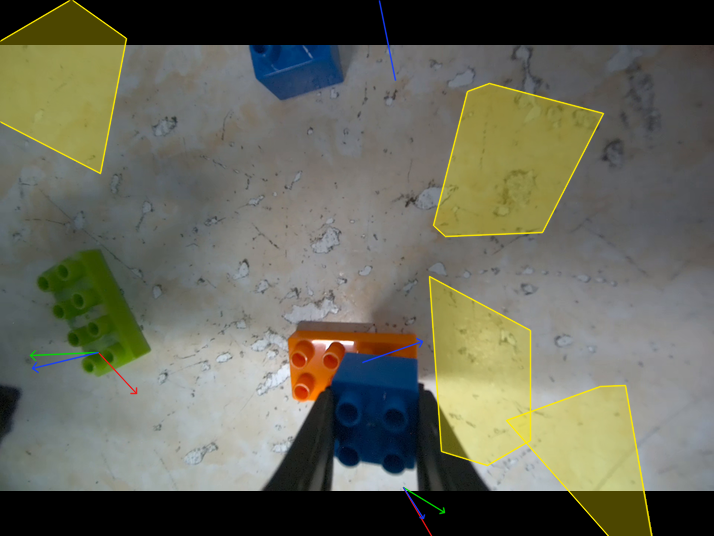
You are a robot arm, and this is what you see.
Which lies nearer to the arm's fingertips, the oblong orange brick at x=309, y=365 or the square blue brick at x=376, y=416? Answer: the square blue brick
